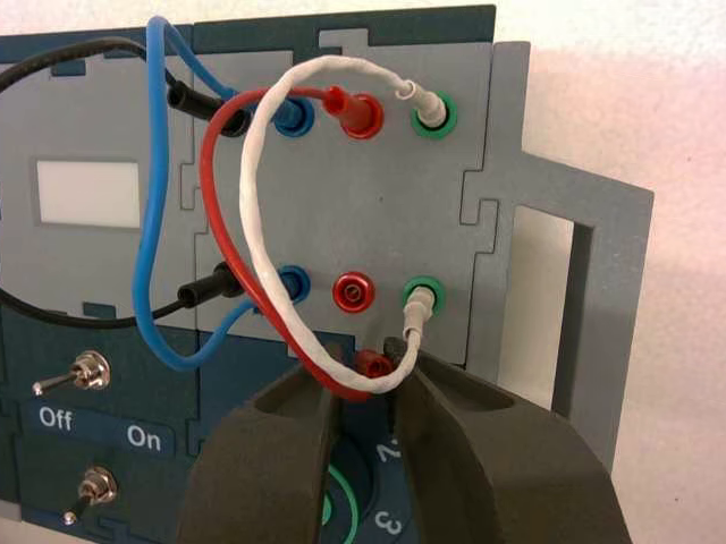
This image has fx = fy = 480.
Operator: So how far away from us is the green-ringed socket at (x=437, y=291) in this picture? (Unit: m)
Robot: 0.155
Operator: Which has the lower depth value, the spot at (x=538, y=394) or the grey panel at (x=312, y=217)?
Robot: grey panel at (x=312, y=217)
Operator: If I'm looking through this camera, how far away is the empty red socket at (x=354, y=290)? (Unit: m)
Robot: 0.162
